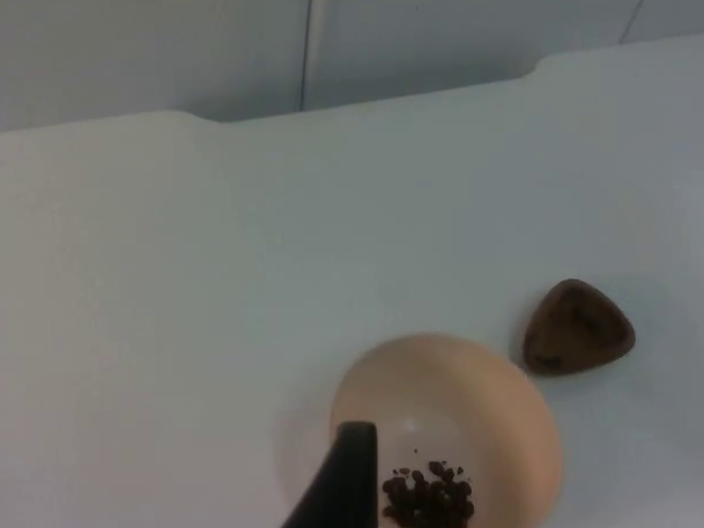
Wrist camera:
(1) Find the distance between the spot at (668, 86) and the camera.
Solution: Roughly 818 millimetres.
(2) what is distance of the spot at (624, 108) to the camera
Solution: Roughly 781 millimetres from the viewpoint.
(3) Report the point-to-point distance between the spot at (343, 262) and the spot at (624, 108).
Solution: ~397 millimetres
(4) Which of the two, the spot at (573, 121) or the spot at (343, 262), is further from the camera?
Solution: The spot at (573, 121) is further away.
